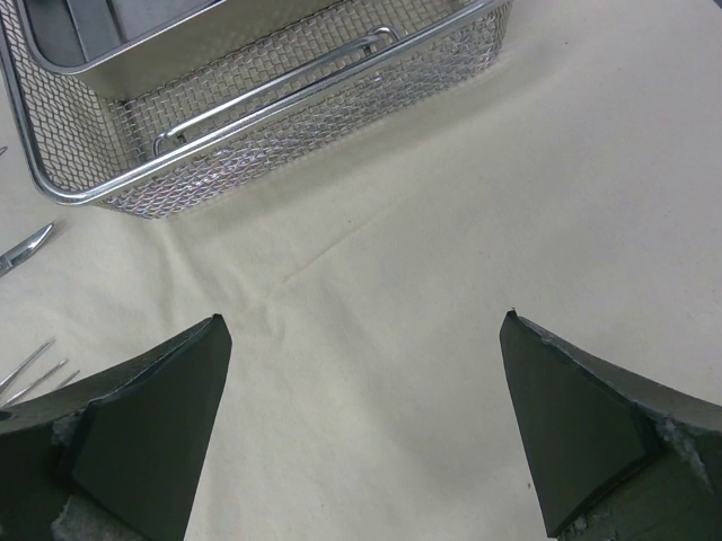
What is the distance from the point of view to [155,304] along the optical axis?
0.933ft

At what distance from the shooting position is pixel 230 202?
287mm

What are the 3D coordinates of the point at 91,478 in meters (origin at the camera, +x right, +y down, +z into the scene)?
(-0.042, 0.033, 0.077)

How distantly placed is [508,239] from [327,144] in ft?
0.38

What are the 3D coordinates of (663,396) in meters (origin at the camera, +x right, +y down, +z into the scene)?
(0.053, 0.022, 0.085)

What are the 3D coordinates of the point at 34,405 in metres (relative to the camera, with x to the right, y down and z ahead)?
(-0.056, 0.023, 0.084)

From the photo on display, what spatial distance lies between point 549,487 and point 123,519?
89mm

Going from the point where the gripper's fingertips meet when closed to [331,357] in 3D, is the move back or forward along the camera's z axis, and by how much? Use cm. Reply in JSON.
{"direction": "forward", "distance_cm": 11.4}

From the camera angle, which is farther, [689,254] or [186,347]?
[689,254]

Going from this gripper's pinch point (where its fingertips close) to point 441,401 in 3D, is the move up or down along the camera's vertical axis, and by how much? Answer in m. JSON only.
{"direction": "down", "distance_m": 0.051}

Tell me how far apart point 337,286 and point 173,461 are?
16.8cm

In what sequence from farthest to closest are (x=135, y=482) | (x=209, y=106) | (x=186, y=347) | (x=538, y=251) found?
(x=209, y=106) > (x=538, y=251) > (x=186, y=347) > (x=135, y=482)

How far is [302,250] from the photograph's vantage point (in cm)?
27.6

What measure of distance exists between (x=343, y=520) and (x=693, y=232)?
0.23 metres

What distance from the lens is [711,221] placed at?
245mm

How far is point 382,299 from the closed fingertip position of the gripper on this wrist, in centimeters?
11.6

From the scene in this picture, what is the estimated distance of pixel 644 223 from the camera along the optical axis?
0.820 ft

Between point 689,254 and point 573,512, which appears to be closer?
point 573,512

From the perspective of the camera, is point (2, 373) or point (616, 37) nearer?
point (616, 37)

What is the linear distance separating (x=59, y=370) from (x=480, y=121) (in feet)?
0.93

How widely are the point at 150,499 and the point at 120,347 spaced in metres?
0.21

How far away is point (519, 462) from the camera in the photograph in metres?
0.24

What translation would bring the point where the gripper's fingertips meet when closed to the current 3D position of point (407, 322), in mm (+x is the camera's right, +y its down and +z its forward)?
(24, 11, 111)

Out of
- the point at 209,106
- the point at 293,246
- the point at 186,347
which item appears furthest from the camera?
the point at 209,106

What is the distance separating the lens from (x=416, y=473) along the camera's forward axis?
0.25 m

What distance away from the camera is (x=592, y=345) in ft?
0.80

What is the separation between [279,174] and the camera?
285mm
